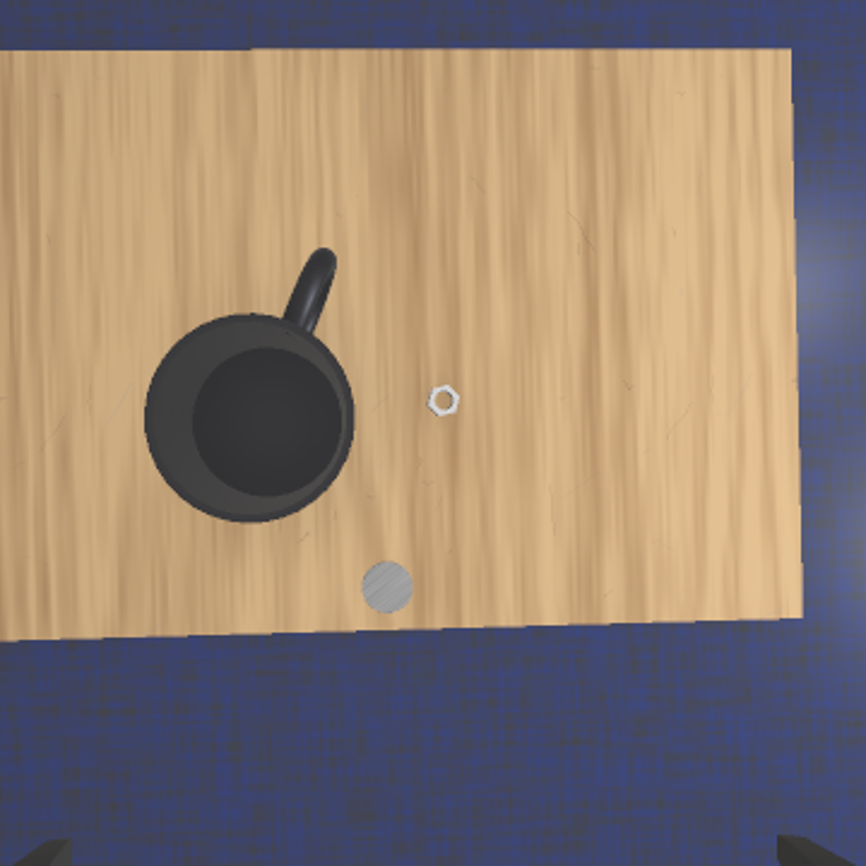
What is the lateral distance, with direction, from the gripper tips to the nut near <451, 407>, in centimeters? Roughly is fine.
right by 3 centimeters
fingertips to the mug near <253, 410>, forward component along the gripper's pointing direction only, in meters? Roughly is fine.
0.24 meters
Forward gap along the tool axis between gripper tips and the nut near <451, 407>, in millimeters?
239 millimeters
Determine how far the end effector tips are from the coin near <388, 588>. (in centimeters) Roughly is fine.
24 centimeters
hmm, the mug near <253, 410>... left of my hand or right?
left
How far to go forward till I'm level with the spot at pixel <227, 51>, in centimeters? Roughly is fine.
24 centimeters
